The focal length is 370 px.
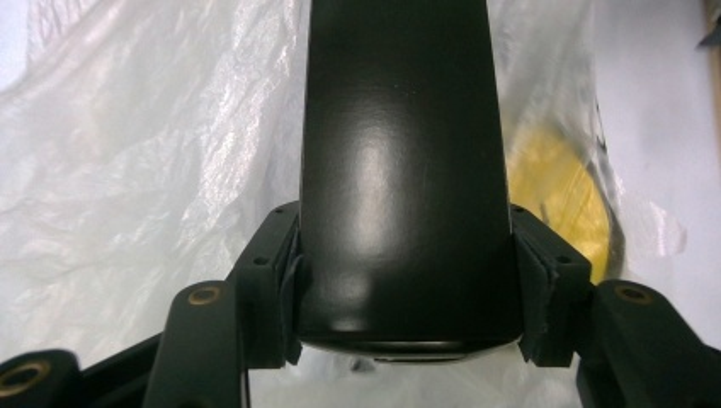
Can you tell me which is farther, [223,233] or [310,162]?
[223,233]

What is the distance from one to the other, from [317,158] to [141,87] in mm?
149

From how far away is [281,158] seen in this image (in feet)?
0.601

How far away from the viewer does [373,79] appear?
0.322ft

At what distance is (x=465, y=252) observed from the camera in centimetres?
8.5

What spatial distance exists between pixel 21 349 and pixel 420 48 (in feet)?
0.643

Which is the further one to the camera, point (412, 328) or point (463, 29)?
point (463, 29)

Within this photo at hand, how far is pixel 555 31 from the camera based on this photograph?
226 millimetres

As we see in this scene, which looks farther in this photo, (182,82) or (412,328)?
(182,82)

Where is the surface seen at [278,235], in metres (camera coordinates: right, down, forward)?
(-0.019, 0.007, 0.086)

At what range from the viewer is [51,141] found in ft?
0.591

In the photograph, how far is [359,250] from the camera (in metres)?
0.086

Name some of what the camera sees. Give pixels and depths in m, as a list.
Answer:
- box (403, 170): 0.090 m

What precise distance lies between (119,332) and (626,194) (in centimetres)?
25.8

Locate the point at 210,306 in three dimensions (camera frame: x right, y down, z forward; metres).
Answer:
(-0.027, 0.018, 0.065)

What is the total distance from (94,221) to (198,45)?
0.105 meters

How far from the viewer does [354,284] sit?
83 mm

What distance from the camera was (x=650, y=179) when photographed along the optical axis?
0.203 metres
